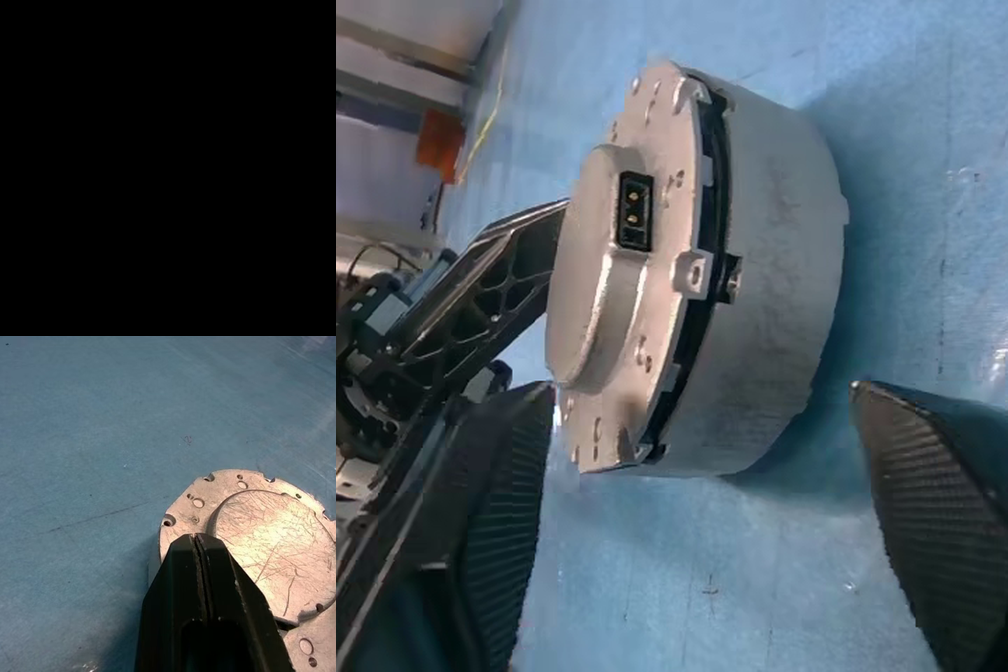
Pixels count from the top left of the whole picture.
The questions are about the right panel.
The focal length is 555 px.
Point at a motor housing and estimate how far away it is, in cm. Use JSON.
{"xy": [765, 279], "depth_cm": 10.7}
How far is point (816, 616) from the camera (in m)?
0.124
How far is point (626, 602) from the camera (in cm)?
20.2
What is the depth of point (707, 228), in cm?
10.4
